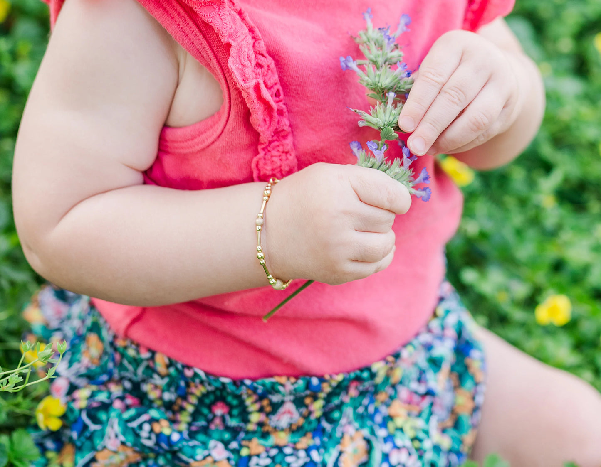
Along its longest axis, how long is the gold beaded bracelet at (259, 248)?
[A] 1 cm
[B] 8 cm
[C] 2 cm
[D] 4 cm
[D] 4 cm
